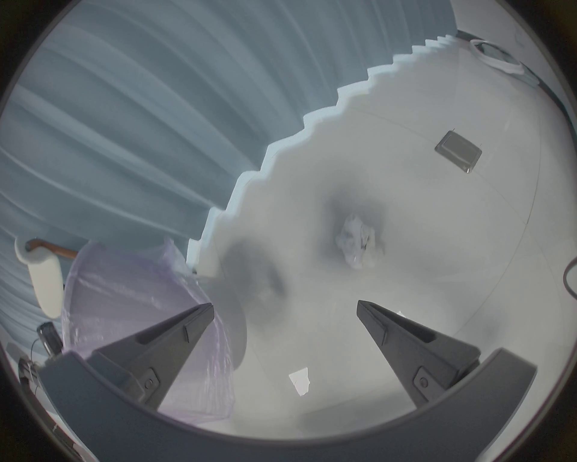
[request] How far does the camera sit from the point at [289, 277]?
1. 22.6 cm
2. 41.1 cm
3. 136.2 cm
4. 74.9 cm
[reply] 2
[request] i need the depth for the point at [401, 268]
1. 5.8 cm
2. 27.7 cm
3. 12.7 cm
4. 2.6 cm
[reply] 2
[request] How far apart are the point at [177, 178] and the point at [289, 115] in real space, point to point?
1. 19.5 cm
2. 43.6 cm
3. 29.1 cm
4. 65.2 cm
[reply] 2
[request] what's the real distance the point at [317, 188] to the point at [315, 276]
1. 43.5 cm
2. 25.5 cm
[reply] 2
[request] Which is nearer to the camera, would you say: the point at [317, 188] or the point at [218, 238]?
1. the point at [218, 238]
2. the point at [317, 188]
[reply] 2
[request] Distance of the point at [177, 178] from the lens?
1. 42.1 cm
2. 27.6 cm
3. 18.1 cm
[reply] 1
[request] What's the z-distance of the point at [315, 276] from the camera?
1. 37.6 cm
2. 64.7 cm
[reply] 1
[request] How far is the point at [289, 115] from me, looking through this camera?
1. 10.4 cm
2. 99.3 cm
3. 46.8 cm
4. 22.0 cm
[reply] 3
